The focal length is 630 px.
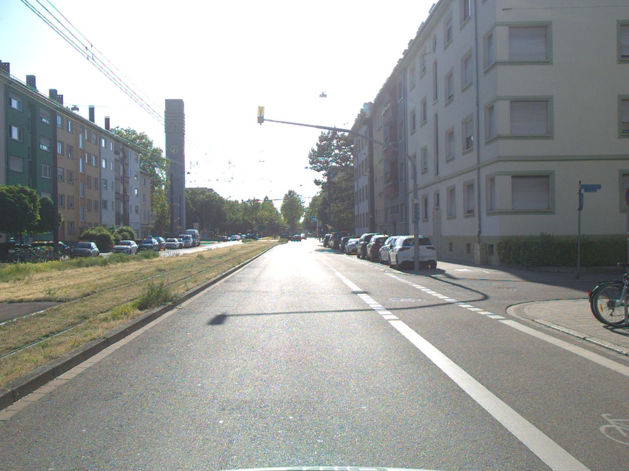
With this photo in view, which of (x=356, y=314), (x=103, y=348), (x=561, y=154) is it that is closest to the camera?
(x=103, y=348)

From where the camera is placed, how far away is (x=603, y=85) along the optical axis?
91.4 ft

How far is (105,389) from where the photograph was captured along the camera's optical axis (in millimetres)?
6418

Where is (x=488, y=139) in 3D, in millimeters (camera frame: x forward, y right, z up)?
(29026, 7896, 4162)

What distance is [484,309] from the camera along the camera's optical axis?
509 inches

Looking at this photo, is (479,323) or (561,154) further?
(561,154)

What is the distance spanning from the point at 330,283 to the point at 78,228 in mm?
63388

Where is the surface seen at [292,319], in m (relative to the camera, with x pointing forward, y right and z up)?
(11.58, -0.40, -1.46)

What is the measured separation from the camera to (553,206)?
2715 cm

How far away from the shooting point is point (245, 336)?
969 centimetres

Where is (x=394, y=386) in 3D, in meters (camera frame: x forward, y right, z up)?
(6.53, 0.82, -1.47)

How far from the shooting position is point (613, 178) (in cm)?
2790

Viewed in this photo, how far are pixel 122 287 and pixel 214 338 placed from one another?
9477mm

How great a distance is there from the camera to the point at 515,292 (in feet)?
55.8

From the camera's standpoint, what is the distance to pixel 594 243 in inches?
912

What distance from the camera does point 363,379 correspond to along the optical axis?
689 cm

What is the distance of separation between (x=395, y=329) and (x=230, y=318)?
130 inches

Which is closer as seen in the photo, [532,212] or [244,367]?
[244,367]

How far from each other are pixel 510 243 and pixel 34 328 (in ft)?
66.3

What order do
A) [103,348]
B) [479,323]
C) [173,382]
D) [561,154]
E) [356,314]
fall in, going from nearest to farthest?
1. [173,382]
2. [103,348]
3. [479,323]
4. [356,314]
5. [561,154]

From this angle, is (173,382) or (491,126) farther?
(491,126)

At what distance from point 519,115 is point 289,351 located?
73.9 ft

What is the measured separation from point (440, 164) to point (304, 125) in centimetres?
1453
